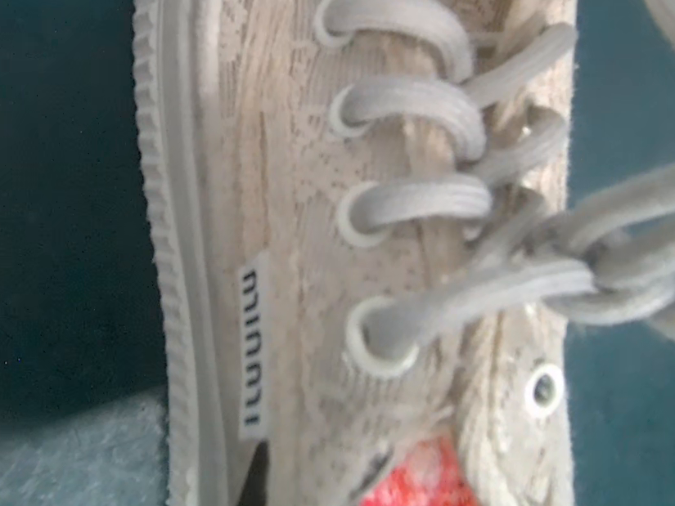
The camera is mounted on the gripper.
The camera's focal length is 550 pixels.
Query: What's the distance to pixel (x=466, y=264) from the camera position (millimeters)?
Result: 83 millimeters
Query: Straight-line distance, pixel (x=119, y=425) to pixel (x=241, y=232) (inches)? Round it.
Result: 3 inches
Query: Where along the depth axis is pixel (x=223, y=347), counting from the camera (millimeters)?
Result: 96 millimeters
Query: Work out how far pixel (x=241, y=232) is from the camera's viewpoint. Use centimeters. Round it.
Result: 9 centimeters
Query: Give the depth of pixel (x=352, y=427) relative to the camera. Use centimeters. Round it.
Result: 8 centimeters
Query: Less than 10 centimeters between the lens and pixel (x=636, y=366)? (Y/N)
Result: N
